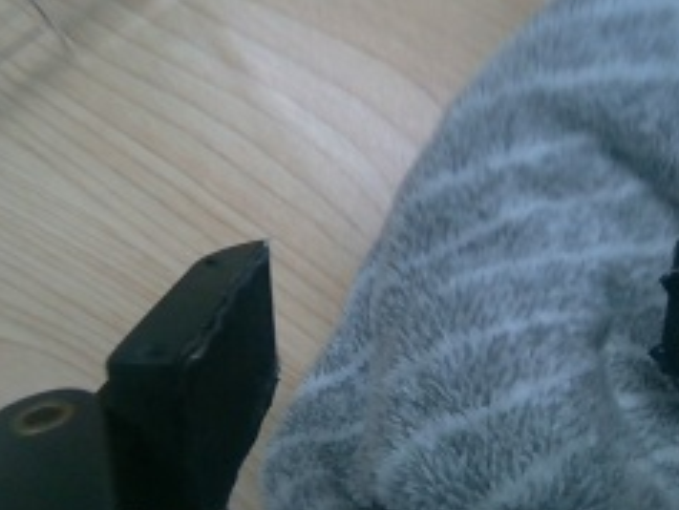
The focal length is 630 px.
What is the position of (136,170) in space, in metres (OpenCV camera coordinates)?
(-0.059, -0.025, 0.191)

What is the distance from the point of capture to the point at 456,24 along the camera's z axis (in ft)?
0.596

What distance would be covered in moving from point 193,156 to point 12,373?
0.255 ft

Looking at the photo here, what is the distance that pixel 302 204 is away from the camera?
178 mm

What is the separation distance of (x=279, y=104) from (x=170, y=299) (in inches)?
4.55

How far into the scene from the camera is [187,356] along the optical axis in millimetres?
70

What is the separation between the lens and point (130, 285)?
18.3cm

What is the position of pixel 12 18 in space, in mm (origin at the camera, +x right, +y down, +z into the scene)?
(-105, -77, 214)

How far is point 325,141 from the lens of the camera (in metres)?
0.181

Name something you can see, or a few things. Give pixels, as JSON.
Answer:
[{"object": "grey striped sock", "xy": [585, 276]}]

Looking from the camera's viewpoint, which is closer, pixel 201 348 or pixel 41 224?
pixel 201 348

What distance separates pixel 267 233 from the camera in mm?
178

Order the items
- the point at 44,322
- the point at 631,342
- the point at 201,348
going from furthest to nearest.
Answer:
the point at 44,322 > the point at 631,342 > the point at 201,348

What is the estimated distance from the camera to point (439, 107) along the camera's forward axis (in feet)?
0.579

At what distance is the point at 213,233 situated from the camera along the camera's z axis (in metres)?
0.181

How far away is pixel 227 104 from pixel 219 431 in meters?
0.133

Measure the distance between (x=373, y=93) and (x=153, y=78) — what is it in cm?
6.9

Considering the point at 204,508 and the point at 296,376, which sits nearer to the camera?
the point at 204,508
